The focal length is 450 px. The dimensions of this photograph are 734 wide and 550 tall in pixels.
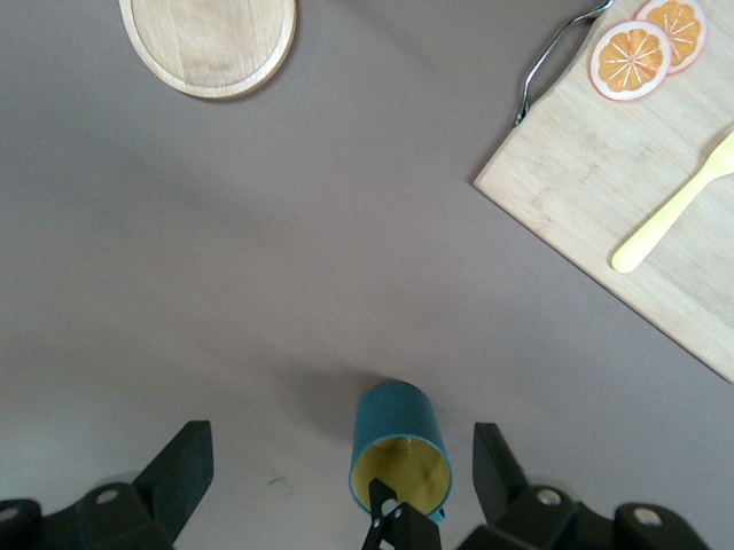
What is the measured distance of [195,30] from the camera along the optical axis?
1.150 feet

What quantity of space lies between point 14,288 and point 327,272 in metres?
0.292

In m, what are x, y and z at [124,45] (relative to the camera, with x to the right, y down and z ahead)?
(-0.202, -0.193, 0.362)

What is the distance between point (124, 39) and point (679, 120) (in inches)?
18.02

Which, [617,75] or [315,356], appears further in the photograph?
[315,356]

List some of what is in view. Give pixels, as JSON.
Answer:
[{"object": "cup", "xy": [399, 441]}]

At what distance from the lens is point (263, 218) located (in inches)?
15.47

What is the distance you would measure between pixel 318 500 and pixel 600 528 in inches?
16.23

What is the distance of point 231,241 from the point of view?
39.8 centimetres

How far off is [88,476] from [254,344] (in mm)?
232

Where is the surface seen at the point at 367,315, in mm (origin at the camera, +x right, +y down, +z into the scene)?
(-3, 33, 413)

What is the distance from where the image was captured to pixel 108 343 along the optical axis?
421 mm

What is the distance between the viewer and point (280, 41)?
0.352m

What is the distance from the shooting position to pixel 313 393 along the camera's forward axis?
43.1cm

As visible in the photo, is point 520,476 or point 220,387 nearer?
point 520,476

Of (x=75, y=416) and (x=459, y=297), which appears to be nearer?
(x=459, y=297)

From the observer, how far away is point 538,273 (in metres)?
0.403

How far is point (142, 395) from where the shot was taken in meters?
0.433
